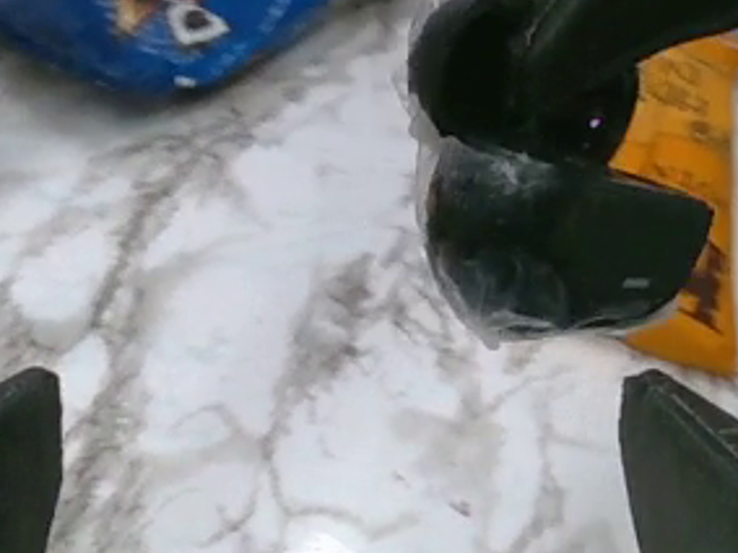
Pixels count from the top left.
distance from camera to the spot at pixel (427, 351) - 50cm
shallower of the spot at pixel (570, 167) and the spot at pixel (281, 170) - the spot at pixel (570, 167)
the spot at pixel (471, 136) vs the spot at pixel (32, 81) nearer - the spot at pixel (471, 136)
